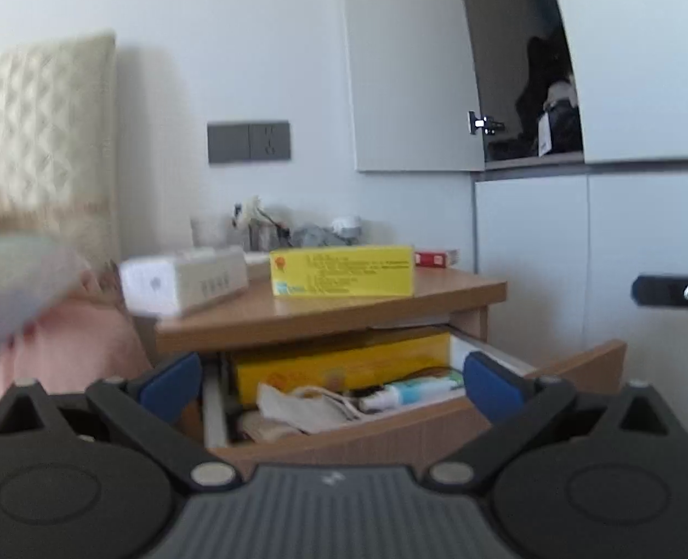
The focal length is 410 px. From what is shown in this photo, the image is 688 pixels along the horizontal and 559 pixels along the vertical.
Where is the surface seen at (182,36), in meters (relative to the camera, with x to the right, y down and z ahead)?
(-0.333, -0.499, 0.680)

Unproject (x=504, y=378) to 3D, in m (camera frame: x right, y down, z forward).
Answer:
(0.046, 0.029, 0.109)

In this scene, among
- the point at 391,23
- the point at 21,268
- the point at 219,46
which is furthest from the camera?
the point at 391,23

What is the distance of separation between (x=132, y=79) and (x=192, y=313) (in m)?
0.574

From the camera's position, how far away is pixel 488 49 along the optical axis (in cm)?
90.4

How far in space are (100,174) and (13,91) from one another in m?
0.247

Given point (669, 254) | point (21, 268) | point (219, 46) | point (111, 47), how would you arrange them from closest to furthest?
point (21, 268) → point (669, 254) → point (111, 47) → point (219, 46)

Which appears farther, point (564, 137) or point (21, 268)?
point (564, 137)

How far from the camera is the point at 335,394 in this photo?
0.427m

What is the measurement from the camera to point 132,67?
2.151 feet

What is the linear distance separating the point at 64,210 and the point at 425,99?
79.1cm

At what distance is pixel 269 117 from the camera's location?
0.778 meters

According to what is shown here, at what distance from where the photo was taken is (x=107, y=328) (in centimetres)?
48.6

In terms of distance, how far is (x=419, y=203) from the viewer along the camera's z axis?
930 mm

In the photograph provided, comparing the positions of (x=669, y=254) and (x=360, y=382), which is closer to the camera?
(x=360, y=382)

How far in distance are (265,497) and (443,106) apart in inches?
38.43

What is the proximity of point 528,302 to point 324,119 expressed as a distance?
1.987 feet

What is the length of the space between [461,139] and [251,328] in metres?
0.763

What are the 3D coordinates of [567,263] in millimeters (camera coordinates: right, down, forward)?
(450, -27, 728)

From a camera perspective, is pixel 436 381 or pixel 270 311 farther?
pixel 436 381

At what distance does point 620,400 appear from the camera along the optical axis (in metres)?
0.076

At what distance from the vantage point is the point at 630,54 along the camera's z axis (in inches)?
18.81

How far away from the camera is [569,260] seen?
28.49 inches
